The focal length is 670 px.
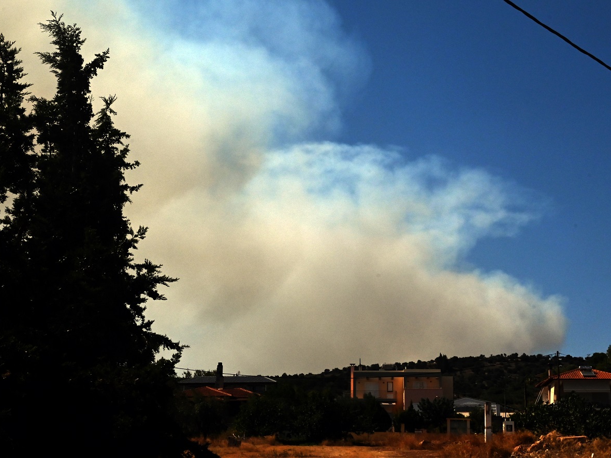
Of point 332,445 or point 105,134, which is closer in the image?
point 105,134

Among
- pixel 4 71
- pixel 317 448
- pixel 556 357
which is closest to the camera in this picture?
pixel 4 71

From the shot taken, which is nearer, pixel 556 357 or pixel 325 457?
pixel 325 457

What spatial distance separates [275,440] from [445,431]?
24715mm

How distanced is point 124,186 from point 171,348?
7412mm

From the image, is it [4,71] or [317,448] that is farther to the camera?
[317,448]

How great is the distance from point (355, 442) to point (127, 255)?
41.5 meters

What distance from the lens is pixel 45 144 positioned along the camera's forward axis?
28263 millimetres

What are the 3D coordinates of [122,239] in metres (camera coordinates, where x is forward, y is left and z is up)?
(25.95, 7.13, -0.42)

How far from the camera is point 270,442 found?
6030cm

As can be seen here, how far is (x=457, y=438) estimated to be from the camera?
61.7 meters

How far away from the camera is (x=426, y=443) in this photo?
2174 inches

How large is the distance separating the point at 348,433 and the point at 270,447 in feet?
42.3

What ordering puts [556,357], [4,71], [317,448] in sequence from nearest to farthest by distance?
[4,71]
[317,448]
[556,357]

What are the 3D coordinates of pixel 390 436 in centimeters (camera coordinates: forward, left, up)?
(6540, -835, -2030)

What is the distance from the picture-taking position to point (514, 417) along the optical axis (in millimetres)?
59339

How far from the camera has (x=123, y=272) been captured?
2776cm

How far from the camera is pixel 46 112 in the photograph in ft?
91.3

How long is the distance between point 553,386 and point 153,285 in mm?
59028

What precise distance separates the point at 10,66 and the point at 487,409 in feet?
130

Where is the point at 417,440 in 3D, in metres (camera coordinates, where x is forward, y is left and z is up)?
(55.65, -9.30, -17.66)

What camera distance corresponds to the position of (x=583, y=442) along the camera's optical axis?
43.9m

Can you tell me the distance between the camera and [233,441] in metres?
55.3
